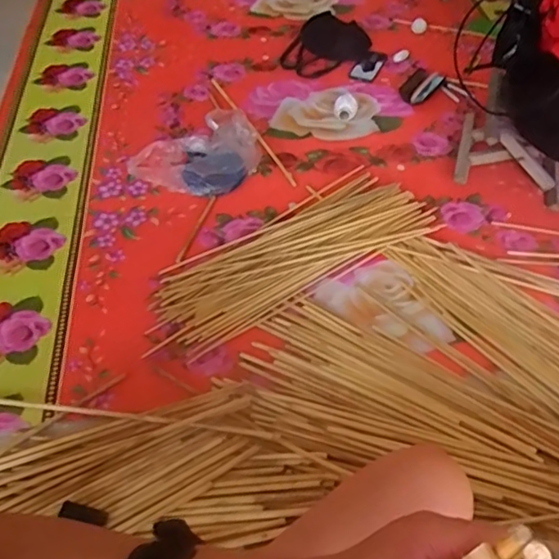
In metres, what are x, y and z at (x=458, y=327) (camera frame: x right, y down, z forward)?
(0.356, 0.096, 1.147)

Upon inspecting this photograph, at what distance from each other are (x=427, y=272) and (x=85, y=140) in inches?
36.60

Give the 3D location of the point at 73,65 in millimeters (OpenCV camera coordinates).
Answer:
(-610, -633, 1766)

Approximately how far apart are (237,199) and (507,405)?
75.1 centimetres

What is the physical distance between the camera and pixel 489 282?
1.22m

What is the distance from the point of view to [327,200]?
1.40 meters

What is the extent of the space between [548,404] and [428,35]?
52.52 inches

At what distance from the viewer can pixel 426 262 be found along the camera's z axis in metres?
1.25

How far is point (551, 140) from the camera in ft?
3.88

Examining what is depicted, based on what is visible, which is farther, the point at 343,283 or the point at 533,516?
the point at 343,283

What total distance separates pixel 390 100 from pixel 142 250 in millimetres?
864

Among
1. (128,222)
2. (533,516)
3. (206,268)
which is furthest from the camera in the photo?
(128,222)

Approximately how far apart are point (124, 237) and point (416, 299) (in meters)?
0.66

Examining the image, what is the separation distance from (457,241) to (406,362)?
0.36m

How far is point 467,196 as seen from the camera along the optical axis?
1.41 meters

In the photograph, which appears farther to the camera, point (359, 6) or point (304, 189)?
point (359, 6)

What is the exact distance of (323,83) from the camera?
1.73 metres

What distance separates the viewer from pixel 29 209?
4.505 feet

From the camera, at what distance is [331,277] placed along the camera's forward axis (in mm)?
1223

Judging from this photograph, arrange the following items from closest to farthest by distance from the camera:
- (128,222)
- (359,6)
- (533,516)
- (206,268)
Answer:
(533,516) < (206,268) < (128,222) < (359,6)

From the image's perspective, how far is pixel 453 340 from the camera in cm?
113.1

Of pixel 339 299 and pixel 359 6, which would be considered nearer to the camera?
pixel 339 299

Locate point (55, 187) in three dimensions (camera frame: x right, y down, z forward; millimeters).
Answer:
(-540, -221, 1438)
